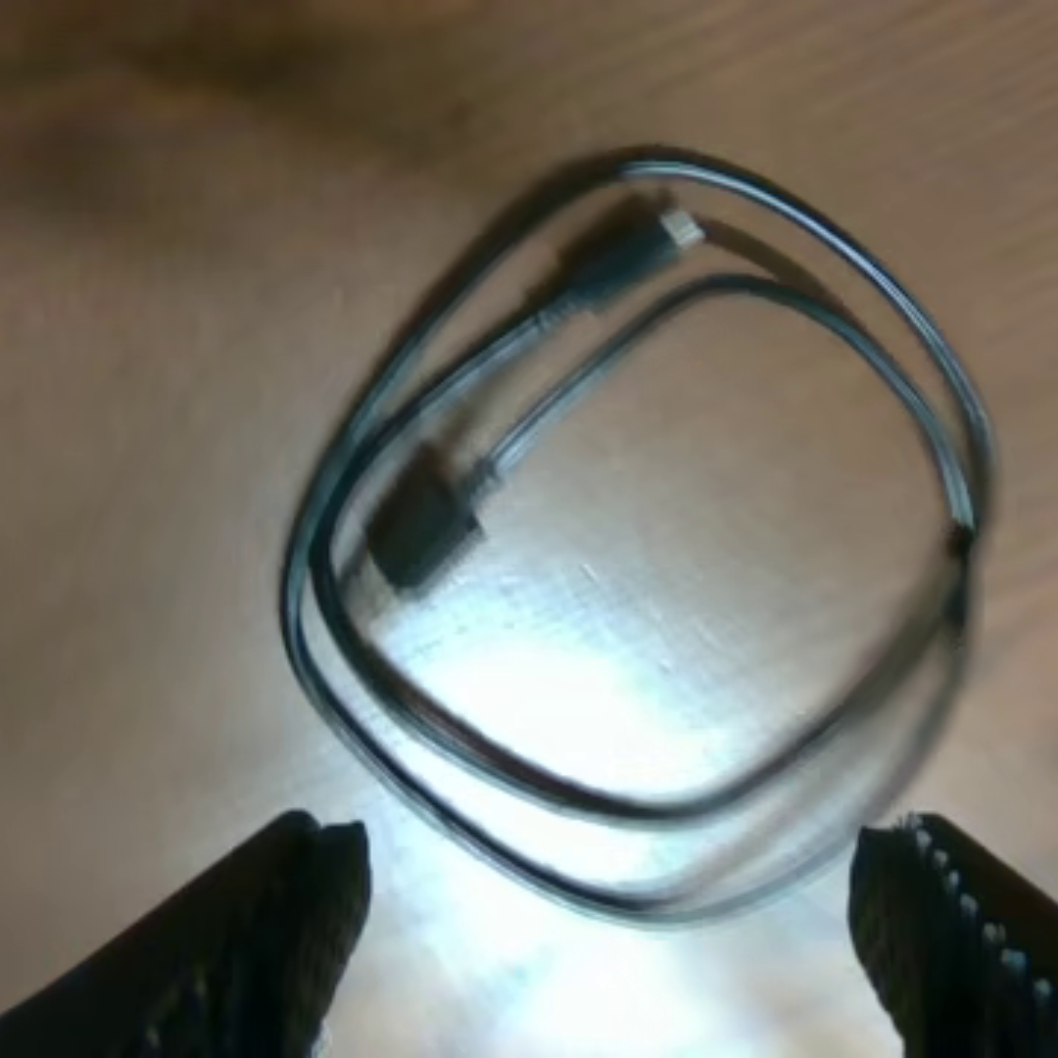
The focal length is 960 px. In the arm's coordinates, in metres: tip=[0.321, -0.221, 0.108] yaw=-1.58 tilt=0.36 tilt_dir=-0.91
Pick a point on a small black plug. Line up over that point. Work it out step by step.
Small black plug: at (421, 527)
Where the gripper would land: (456, 564)
Error right in the image ≈ -0.007 m
Error up in the image ≈ 0.008 m
Image right, in the arm's axes = (cos(yaw), sin(yaw)) = (cos(-1.58), sin(-1.58)) = (-0.009, -1.000)
Image up, in the arm's axes = (-sin(yaw), cos(yaw)) = (1.000, -0.009)
Move = error right × image right + error up × image up = -0.007 × (-0.009, -1.000) + 0.008 × (1.000, -0.009) = (0.008, 0.007) m
Goal = tip + move = (0.321, -0.221) + (0.008, 0.007) = (0.329, -0.214) m
Length of the move = √(0.008² + 0.007²) = 0.011 m
Lined up before the move (within 0.02 m)? 0.011 < 0.02, so yes
